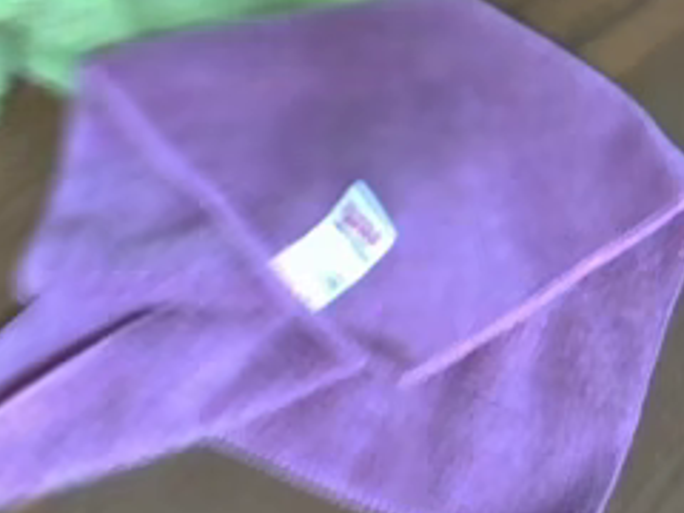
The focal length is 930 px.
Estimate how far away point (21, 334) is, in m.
0.284
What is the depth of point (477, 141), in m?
0.310
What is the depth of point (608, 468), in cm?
31.1
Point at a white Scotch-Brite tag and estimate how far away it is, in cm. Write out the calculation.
Location: (323, 260)
Endpoints: (294, 289), (382, 208)
Size in the image = sqrt((382 - 294)^2 + (289 - 208)^2) = 120 px
Physical size: about 3.6 cm
Distance from the camera = focal length * physical size / size in the image = 930 * 3.6 / 120 = 27.9 cm
